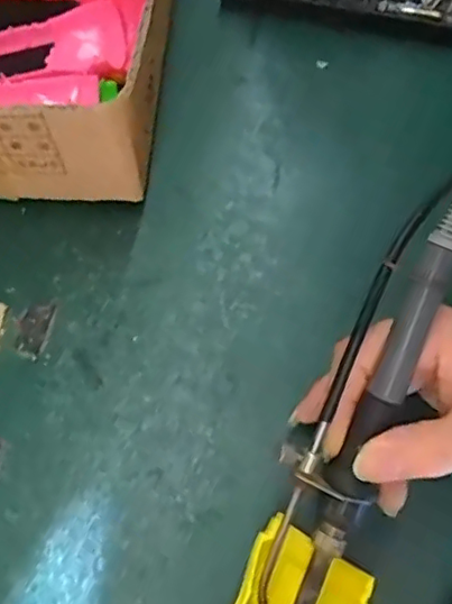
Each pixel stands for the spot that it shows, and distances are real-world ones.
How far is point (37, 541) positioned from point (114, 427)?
64 mm

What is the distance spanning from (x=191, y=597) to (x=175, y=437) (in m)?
0.070

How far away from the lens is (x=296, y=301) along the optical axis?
370mm

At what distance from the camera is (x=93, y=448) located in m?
0.338

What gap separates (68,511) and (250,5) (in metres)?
0.344

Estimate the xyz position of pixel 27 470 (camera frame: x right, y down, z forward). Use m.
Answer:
(-0.101, 0.084, 0.334)

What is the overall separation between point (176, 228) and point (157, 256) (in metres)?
0.021

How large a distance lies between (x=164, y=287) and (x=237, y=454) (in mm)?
97

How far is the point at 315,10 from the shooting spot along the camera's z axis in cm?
43.9

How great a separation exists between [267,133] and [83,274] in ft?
0.486

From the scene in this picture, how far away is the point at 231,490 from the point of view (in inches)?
13.15

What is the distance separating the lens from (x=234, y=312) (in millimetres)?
367

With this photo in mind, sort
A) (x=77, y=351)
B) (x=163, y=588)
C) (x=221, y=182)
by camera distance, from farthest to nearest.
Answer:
(x=221, y=182) → (x=77, y=351) → (x=163, y=588)

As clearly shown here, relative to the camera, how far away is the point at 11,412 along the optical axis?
1.129ft

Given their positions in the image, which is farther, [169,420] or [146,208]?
[146,208]

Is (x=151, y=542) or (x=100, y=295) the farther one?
(x=100, y=295)

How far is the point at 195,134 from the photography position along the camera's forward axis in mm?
413

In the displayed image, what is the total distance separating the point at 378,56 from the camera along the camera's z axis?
43.1 centimetres

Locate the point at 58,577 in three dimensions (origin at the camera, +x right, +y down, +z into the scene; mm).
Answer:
(-79, 127, 317)

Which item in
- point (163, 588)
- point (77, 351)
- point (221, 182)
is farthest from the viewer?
point (221, 182)

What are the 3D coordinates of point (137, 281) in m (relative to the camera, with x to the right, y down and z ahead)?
(-0.051, -0.012, 0.373)

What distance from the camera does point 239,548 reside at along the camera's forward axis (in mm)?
325

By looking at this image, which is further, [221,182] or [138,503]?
[221,182]
